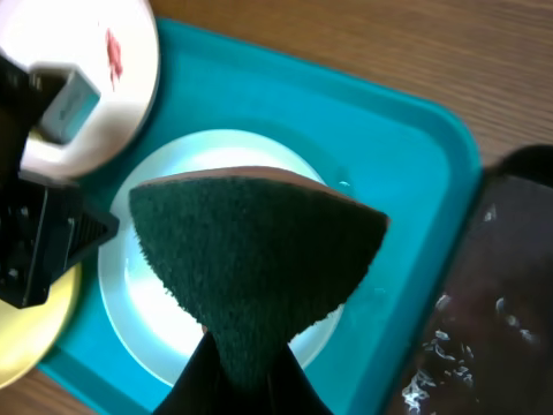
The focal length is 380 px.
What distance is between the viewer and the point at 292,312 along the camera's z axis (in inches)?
2.90

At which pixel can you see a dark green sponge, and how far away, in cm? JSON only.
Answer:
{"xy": [257, 259], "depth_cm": 7.1}

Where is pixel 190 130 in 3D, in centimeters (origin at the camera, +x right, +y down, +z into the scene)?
(-7.0, -6.2, 29.7)

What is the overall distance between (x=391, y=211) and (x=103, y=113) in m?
0.246

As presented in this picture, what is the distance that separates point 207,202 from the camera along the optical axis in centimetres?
7.2

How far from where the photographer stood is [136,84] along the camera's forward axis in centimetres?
29.4

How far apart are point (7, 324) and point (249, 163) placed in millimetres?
249

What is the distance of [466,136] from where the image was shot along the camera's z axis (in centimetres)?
24.6

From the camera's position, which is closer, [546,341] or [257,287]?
[257,287]

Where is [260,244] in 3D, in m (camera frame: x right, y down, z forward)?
(-0.003, 0.007, 0.071)

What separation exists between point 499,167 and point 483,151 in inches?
1.07

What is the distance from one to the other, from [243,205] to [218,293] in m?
0.018

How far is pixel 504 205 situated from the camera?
0.250 m

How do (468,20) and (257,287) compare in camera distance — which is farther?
(468,20)

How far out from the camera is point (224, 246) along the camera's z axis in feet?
0.233

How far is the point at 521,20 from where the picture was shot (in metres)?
0.264

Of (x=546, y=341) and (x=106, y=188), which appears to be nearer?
(x=546, y=341)

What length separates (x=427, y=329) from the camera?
250mm
